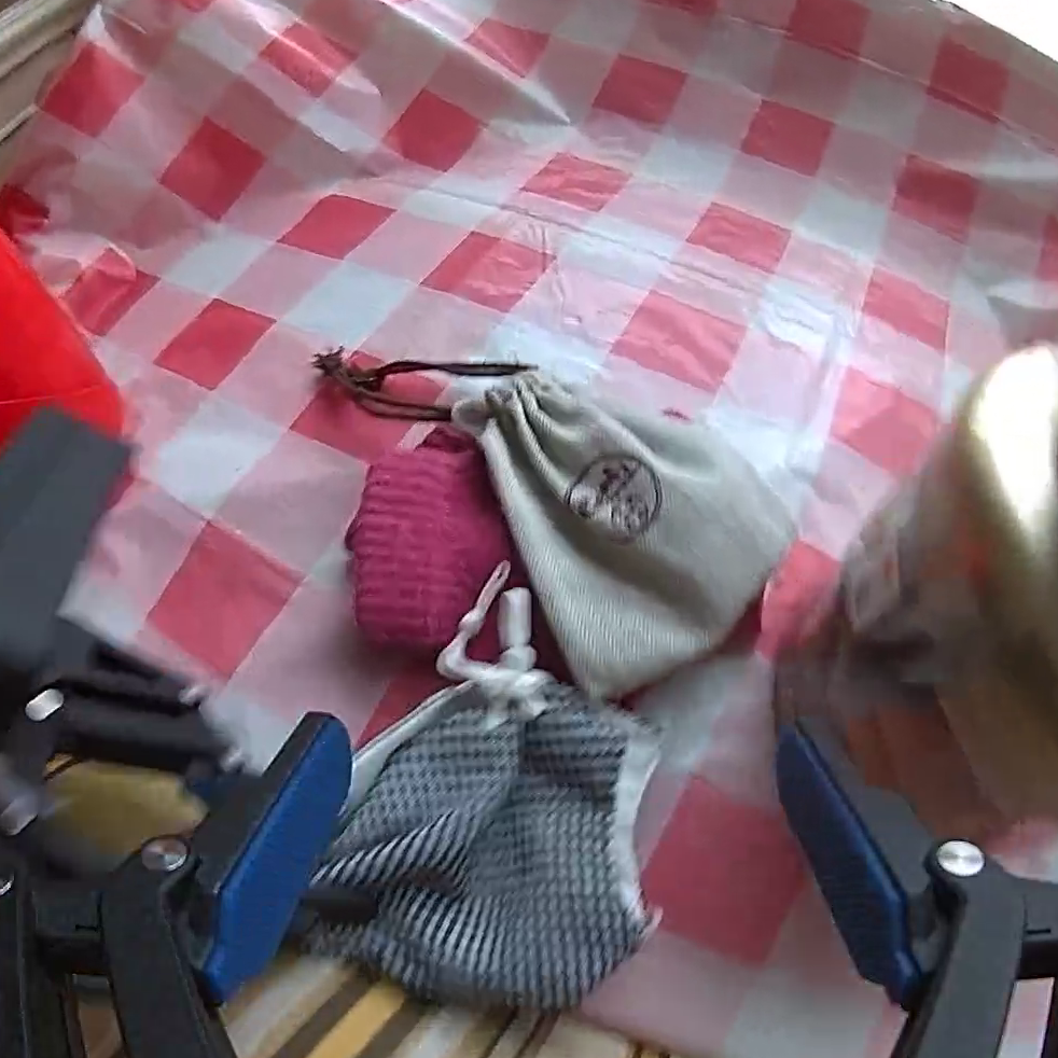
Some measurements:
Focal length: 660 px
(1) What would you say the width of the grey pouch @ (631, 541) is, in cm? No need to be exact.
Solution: about 9 centimeters
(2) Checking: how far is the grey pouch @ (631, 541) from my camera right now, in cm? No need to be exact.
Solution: about 23 centimeters
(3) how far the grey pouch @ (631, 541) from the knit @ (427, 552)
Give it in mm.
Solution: about 71 millimeters
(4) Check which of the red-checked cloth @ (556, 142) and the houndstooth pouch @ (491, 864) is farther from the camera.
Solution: the red-checked cloth
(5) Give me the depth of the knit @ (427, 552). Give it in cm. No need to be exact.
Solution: about 23 centimeters
